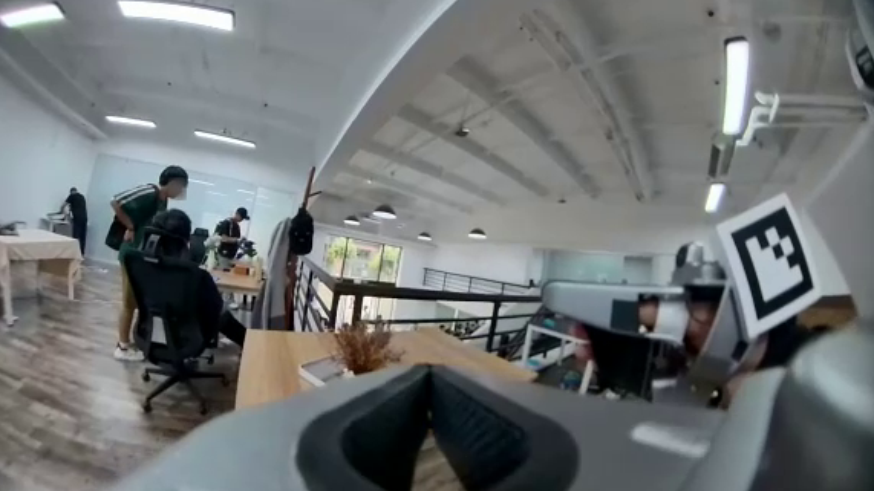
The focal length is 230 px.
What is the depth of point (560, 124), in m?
3.04
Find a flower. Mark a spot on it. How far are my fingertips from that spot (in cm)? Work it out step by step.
Where the fingertips would meet: pixel (436, 358), depth ≈ 11.0 cm
Flower: pixel (366, 346), depth ≈ 62.8 cm
Ahead = object depth - fingertip depth = 62.8 - 11.0 = 51.8 cm
Right of the fingertips ≈ -16.4 cm
Down from the fingertips ≈ 21.8 cm
Straight-line distance = √(ahead² + right² + down²) = √(51.8² + (-16.4)² + 21.8²) = 58.5 cm
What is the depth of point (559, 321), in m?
2.31
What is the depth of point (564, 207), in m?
5.94
